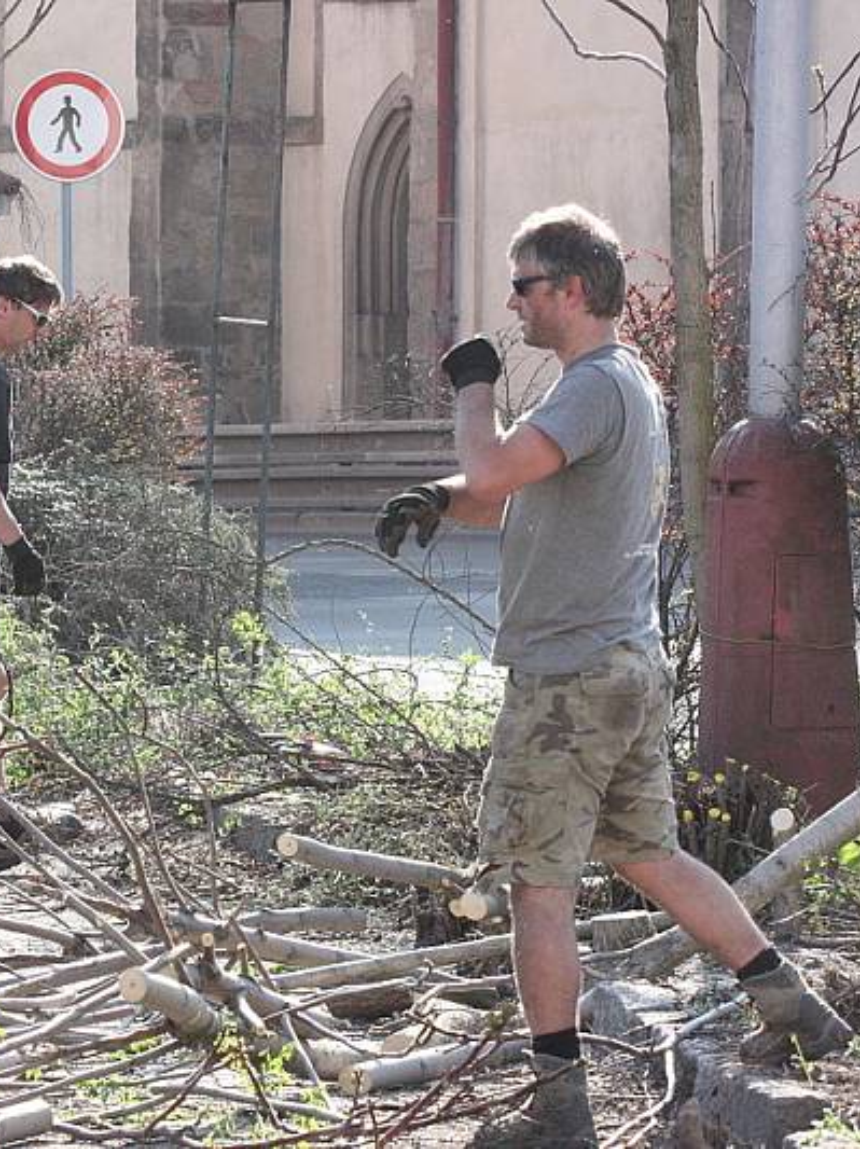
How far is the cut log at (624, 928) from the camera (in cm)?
1114.6
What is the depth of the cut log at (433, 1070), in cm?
963.5
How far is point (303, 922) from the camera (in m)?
11.400
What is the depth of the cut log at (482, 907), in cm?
980.9
